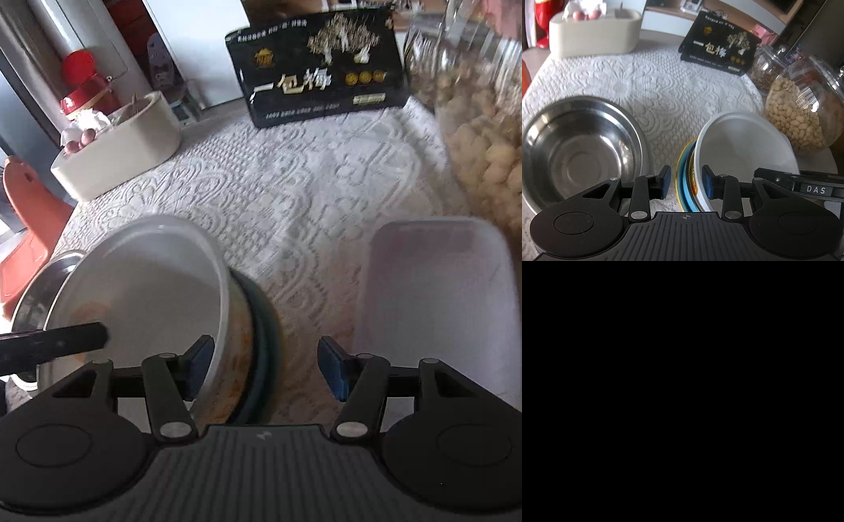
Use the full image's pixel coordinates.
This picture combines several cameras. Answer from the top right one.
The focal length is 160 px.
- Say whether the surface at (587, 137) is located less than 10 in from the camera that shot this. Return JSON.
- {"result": true}
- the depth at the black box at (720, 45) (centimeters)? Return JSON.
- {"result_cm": 42.4}
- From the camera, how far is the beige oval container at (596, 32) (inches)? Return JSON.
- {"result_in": 10.8}
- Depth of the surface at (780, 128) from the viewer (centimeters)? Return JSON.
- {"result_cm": 37.3}
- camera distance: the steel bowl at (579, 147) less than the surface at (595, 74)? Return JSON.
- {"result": true}
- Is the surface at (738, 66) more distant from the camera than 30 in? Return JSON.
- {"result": false}
